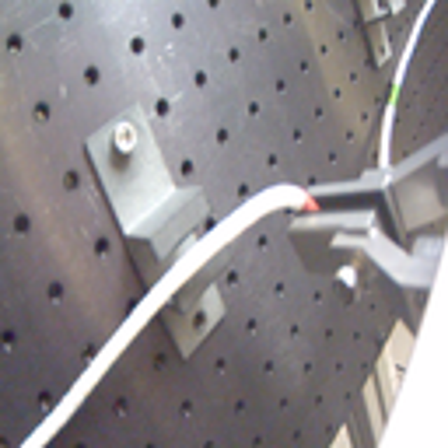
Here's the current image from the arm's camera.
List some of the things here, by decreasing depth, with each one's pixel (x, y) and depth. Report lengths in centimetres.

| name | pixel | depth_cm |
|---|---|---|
| silver screw | [124, 141] | 14.8 |
| grey metal bracket | [159, 218] | 14.3 |

